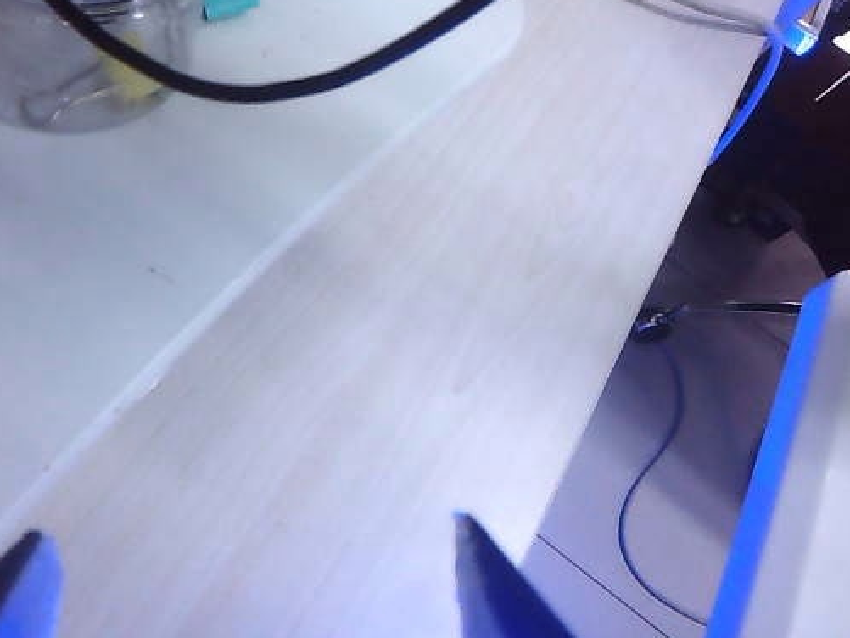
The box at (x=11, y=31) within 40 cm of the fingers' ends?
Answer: Yes
